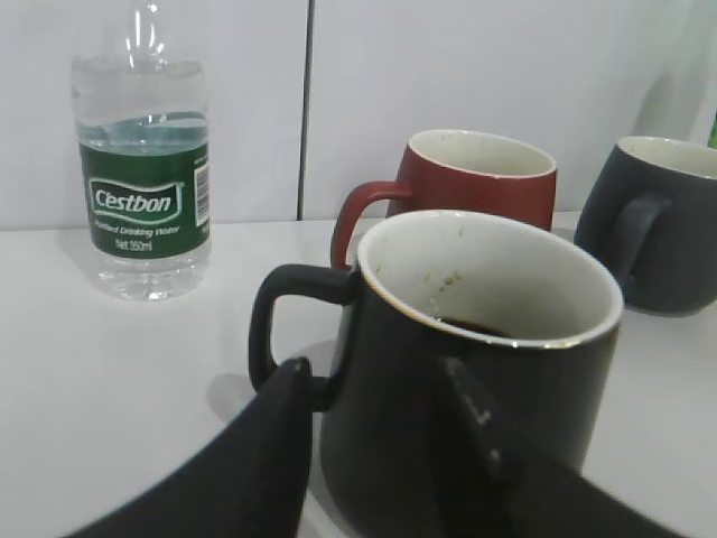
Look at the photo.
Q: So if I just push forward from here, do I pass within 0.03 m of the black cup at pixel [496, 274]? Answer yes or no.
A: No
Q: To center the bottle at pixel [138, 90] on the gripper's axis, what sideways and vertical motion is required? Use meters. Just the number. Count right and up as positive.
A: (-0.10, 0.05)
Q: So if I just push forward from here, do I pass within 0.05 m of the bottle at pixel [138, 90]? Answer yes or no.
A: No
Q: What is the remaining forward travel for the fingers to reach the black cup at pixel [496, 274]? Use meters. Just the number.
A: 0.09
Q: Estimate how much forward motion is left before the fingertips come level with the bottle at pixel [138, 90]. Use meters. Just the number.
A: 0.15
